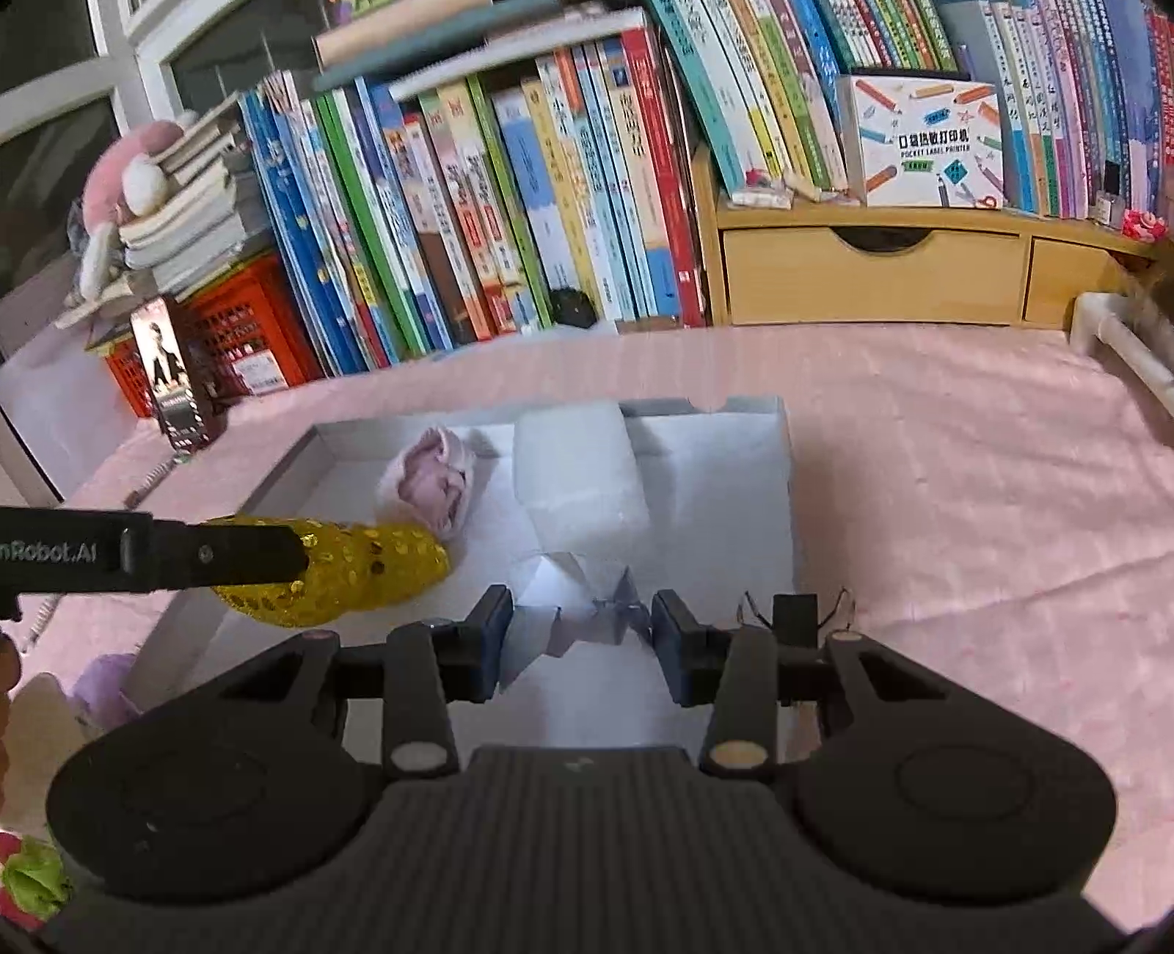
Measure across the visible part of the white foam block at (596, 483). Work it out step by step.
True size: about 4.8 cm
Edge pixels: (518, 499), (640, 475)
Size in pixels = sqrt((640 - 518)^2 + (499 - 475)^2) = 124 px
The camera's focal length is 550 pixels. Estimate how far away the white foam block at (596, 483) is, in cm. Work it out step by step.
Depth = focal length * true size / size in pixels = 550 * 4.8 / 124 = 21.3 cm
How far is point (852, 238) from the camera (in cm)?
32.0
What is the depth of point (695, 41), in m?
0.30
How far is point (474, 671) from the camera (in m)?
0.09
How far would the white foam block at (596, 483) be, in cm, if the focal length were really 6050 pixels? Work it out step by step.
Depth = focal length * true size / size in pixels = 6050 * 4.8 / 124 = 234.2 cm
